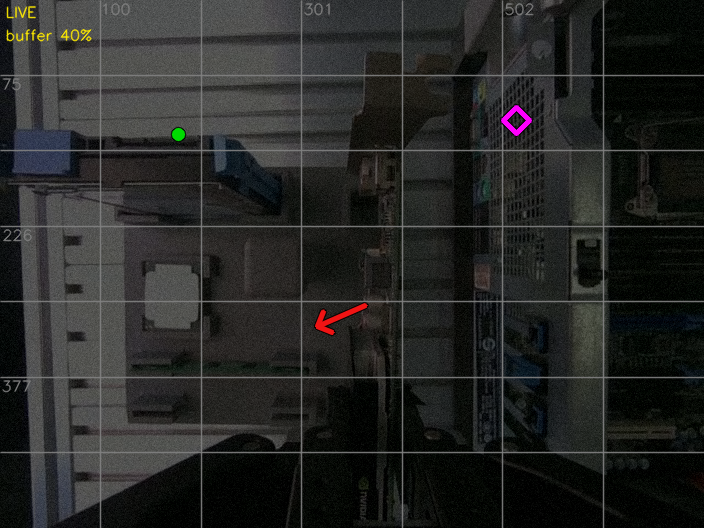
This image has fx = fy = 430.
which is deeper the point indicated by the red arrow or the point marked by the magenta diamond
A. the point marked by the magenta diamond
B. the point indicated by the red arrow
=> B. the point indicated by the red arrow
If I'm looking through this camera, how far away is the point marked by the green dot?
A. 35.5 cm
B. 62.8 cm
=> A. 35.5 cm
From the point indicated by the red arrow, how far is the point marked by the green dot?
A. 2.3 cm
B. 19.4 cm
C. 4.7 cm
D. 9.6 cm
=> B. 19.4 cm
